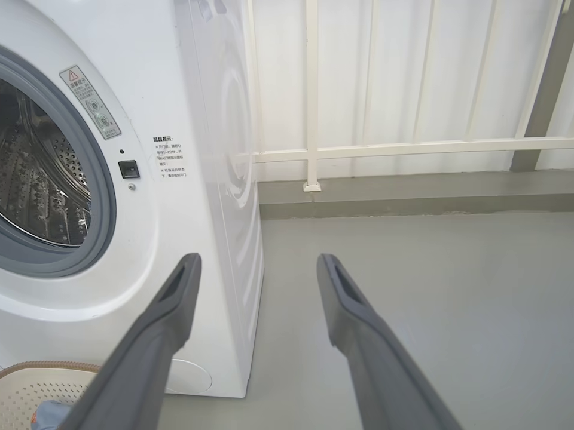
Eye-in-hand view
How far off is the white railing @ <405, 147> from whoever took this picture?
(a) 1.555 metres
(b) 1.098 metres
(b) 1.098 metres
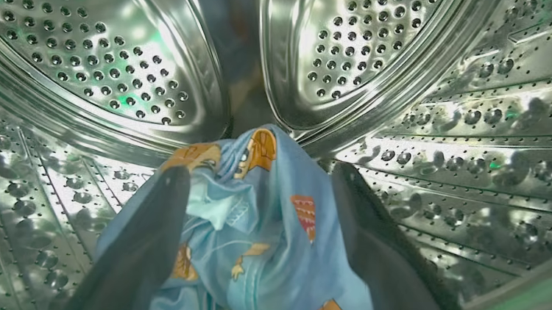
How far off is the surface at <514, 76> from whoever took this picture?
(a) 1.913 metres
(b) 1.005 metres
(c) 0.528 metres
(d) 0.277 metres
(d) 0.277 metres
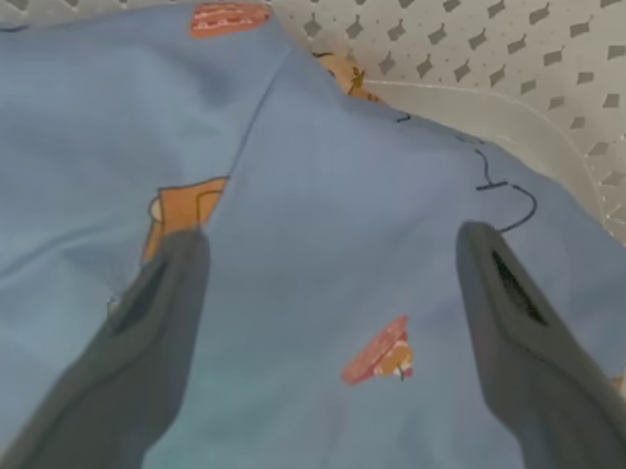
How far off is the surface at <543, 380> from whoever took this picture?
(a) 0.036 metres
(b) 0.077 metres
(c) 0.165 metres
(b) 0.077 metres
